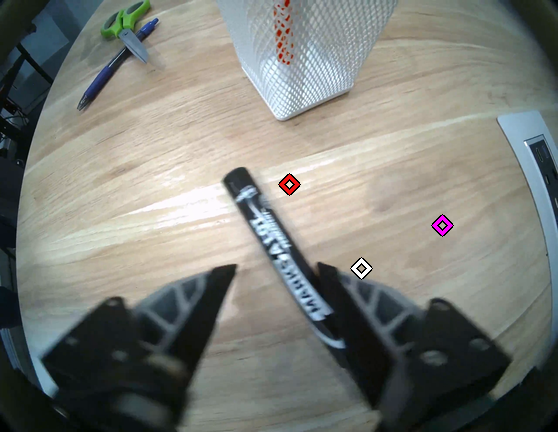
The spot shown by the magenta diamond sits 13.1 centimeters from the camera.
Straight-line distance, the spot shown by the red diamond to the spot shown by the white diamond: 7.1 centimeters.
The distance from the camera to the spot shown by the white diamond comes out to 12.8 centimeters.
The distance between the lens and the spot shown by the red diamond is 14.4 centimeters.
